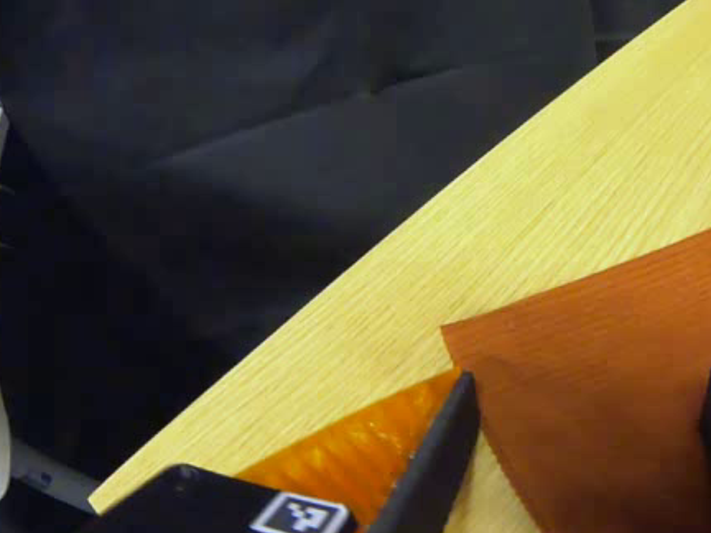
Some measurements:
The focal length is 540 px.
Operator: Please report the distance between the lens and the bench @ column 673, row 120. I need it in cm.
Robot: 21 centimeters
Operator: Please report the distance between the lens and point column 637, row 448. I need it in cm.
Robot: 12 centimeters
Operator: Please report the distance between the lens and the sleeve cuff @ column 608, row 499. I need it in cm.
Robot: 12 centimeters
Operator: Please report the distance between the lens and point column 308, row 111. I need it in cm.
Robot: 59 centimeters
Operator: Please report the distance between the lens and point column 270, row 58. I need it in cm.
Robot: 54 centimeters
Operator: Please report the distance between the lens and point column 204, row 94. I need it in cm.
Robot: 57 centimeters
